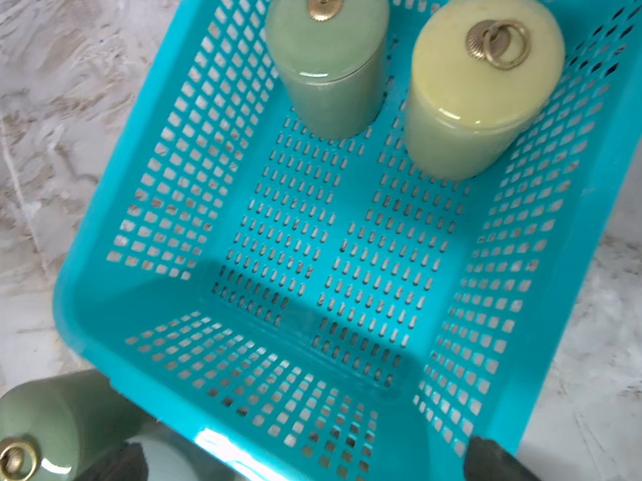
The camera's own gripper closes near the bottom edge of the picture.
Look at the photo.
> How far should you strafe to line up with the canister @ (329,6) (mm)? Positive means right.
12
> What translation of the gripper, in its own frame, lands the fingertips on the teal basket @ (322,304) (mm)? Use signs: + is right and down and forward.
[11, 66, 174]
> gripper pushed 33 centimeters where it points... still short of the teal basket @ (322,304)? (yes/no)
No
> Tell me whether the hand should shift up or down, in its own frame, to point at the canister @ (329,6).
up
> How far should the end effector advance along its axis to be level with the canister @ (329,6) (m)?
0.184
